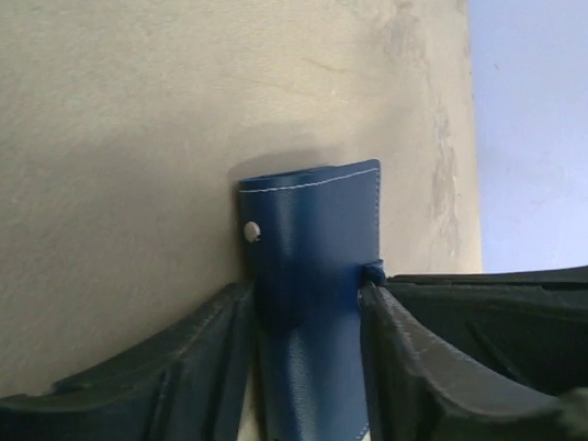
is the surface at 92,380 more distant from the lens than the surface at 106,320 nope
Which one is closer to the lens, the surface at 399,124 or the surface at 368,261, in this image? the surface at 368,261
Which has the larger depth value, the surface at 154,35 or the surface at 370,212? the surface at 370,212
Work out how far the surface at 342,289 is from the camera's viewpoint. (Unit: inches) 6.8 inches
